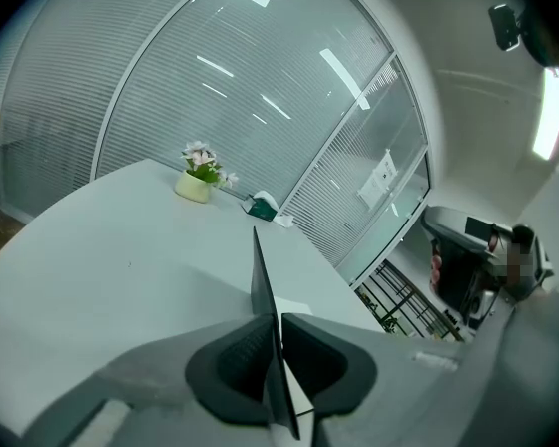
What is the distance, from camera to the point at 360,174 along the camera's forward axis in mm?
1081

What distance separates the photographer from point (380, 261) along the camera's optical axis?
2.018 metres

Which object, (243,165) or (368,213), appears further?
(368,213)

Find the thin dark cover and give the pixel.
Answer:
(261, 276)

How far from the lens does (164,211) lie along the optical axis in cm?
31.9

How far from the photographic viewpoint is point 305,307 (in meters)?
0.320

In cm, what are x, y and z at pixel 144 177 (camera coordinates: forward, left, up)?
(38.3, 44.1, 16.3)

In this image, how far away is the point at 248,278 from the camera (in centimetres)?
30.1

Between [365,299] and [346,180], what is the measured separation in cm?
218.5

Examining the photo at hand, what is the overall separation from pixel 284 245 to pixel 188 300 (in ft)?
1.459

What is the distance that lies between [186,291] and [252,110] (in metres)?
0.794

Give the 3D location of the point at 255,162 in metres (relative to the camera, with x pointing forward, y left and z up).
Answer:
(0.777, 0.128, 0.332)

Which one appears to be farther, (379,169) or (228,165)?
(379,169)

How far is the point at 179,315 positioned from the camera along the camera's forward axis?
0.498 feet

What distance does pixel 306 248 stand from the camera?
73.0 cm

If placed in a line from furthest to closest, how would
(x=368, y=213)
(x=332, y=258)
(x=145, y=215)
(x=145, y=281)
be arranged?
(x=332, y=258) > (x=368, y=213) > (x=145, y=215) > (x=145, y=281)

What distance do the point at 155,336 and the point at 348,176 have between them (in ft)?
4.070

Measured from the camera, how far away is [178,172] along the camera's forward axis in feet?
2.012
